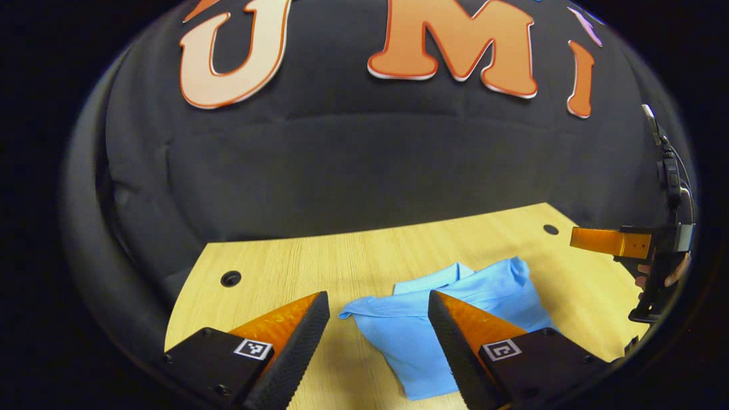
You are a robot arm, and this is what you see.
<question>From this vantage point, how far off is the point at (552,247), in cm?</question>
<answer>Approx. 39.8 centimeters</answer>
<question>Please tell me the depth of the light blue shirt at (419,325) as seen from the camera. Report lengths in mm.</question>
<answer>Approx. 284 millimeters</answer>
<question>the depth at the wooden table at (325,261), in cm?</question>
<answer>Approx. 46.5 centimeters</answer>
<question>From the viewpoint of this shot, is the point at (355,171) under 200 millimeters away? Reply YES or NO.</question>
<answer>NO</answer>
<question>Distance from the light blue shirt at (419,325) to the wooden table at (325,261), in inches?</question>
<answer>Approx. 10.3 inches</answer>
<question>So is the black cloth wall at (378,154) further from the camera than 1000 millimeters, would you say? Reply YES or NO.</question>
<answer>NO</answer>
